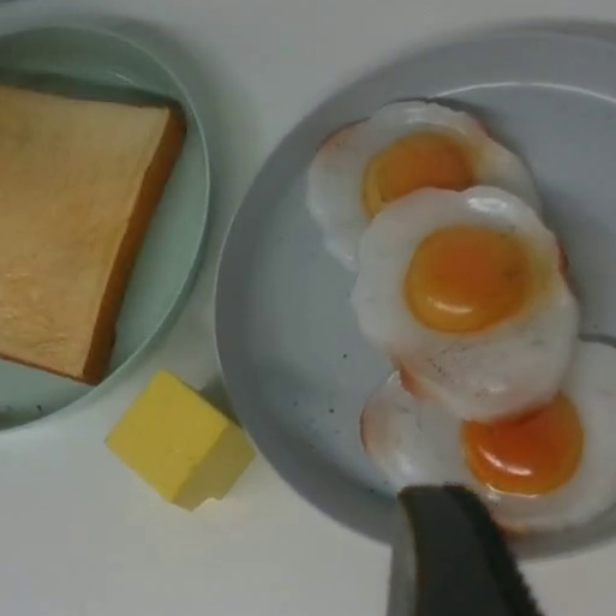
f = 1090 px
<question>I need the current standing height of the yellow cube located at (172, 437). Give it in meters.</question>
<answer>0.036 m.</answer>
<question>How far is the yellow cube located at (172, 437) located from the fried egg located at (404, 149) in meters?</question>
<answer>0.135 m.</answer>
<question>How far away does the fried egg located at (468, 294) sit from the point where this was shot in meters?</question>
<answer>0.355 m.</answer>
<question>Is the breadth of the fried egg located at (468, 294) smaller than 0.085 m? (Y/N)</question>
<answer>Y.</answer>
